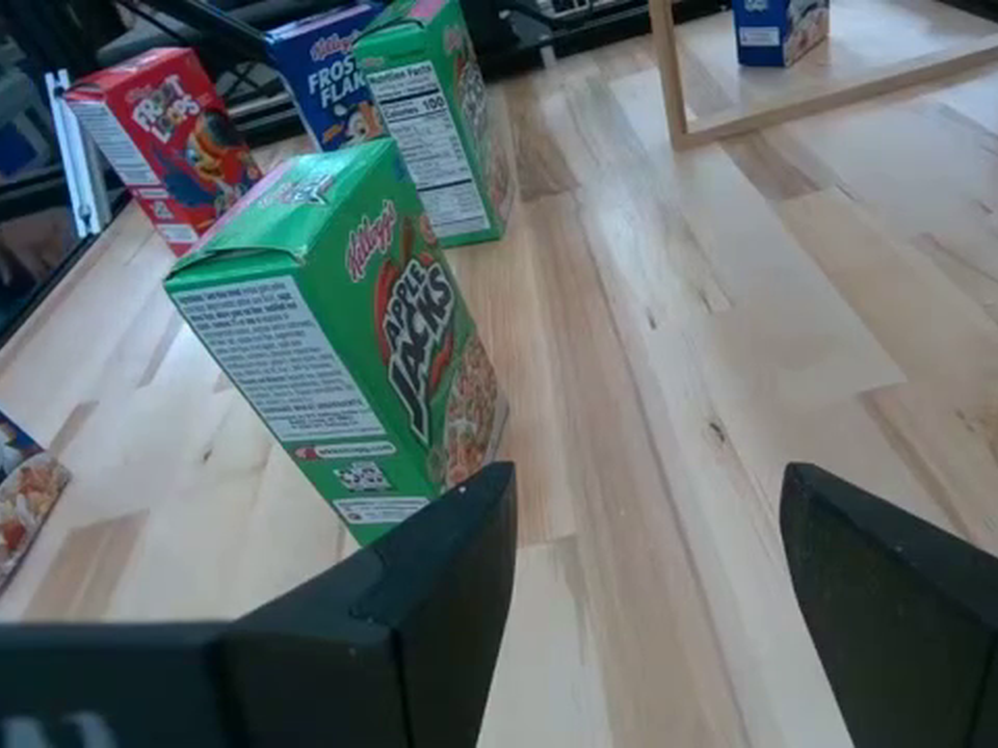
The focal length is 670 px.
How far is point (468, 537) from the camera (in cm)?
7.8
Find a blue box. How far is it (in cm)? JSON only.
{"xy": [770, 48], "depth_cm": 52.3}
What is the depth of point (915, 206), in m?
0.34
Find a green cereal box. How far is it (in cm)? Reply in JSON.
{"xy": [312, 289], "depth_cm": 17.0}
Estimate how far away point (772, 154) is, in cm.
41.8
